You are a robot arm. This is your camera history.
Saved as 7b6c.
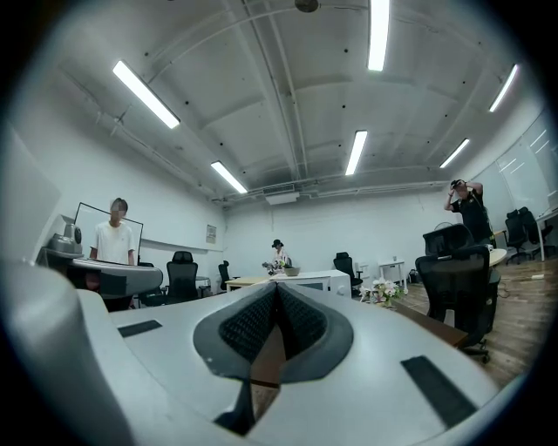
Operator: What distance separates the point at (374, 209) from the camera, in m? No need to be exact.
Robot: Roughly 3.4m.
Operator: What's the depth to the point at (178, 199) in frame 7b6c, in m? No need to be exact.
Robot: Roughly 2.8m.
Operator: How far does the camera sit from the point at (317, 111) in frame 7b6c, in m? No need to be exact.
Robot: Roughly 2.0m.
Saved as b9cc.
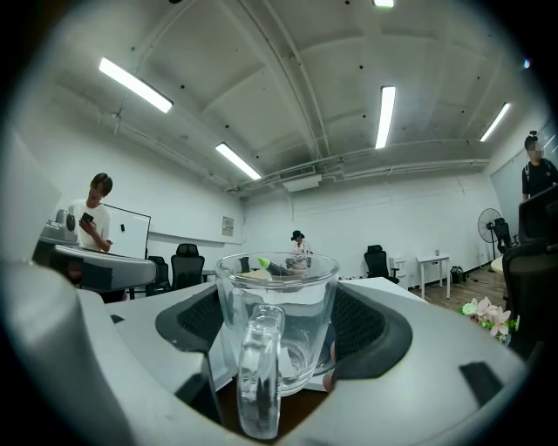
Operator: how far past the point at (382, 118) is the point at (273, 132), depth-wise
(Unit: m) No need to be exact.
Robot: Roughly 1.1m.
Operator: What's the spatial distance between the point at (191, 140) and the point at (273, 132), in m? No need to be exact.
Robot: Roughly 1.7m.
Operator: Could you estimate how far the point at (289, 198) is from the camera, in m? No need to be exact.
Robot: Roughly 3.9m.
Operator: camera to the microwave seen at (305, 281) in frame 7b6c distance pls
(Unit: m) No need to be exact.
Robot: Roughly 0.7m.
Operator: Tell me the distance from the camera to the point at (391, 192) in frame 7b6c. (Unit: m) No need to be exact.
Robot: Roughly 3.4m.
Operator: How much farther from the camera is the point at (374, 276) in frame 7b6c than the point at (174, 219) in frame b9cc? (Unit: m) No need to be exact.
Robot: 0.5m.
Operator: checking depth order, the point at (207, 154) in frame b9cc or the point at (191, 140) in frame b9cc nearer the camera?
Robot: The point at (191, 140) in frame b9cc.
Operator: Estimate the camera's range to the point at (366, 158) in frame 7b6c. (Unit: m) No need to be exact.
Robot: Roughly 3.3m.
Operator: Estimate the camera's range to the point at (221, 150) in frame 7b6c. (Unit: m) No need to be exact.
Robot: Roughly 2.5m.
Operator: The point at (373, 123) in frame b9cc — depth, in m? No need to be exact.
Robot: Roughly 2.1m.
